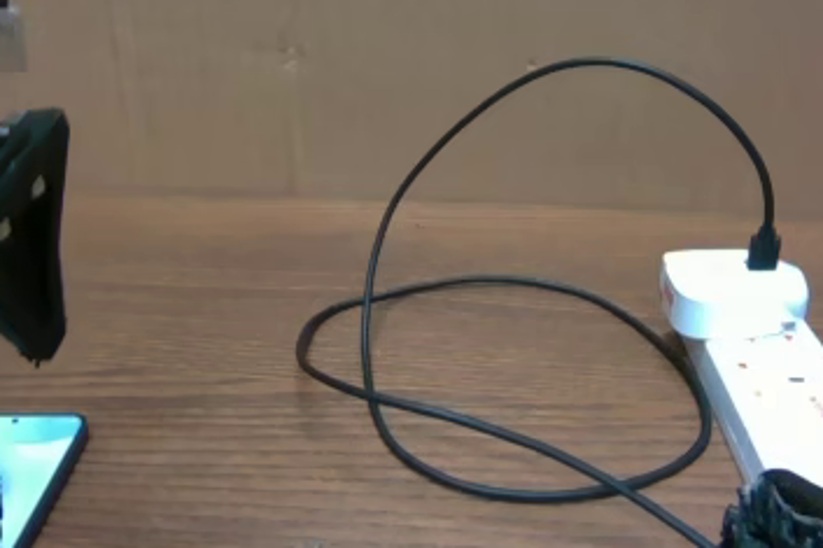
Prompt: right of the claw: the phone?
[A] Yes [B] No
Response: [B]

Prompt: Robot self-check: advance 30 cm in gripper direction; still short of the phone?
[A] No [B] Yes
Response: [A]

